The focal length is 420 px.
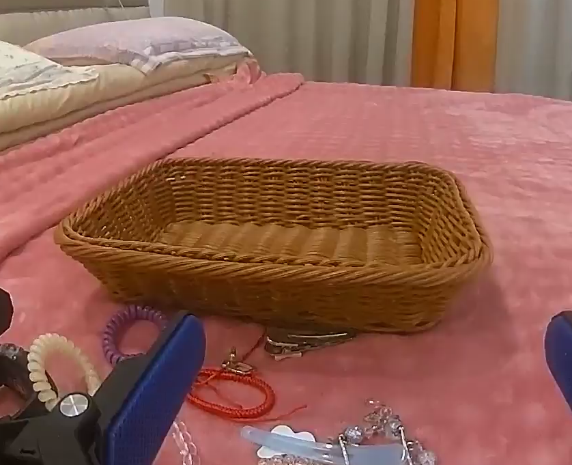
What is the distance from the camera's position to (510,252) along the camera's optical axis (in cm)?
32.4

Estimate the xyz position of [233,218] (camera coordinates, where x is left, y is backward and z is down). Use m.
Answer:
(0.050, -0.399, -0.012)

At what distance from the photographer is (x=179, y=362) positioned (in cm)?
9.9

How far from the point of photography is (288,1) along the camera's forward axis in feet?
6.13

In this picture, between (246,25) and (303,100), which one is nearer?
(303,100)

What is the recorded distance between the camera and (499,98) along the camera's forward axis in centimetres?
116.0

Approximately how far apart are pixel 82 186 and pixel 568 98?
209.3 cm

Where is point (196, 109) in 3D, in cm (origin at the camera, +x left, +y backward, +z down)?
(21.2, -92.6, -27.4)

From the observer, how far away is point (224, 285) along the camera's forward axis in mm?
242

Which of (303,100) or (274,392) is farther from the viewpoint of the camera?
(303,100)

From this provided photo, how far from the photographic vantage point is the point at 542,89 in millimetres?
1687

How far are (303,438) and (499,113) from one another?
0.99m

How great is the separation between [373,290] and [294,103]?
895 millimetres

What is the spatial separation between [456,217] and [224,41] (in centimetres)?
128.3

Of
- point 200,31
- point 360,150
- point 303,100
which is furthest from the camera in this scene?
point 200,31

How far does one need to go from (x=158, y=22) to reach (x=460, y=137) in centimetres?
93.3

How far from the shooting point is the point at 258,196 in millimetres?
393

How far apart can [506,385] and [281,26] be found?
2.06m

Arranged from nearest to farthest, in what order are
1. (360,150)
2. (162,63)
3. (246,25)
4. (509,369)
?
1. (509,369)
2. (360,150)
3. (162,63)
4. (246,25)

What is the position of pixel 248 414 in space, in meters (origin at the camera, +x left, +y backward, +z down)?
(0.022, -0.200, 0.092)

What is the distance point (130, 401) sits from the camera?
76 millimetres

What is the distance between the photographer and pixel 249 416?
7.87 inches

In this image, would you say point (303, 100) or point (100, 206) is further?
point (303, 100)
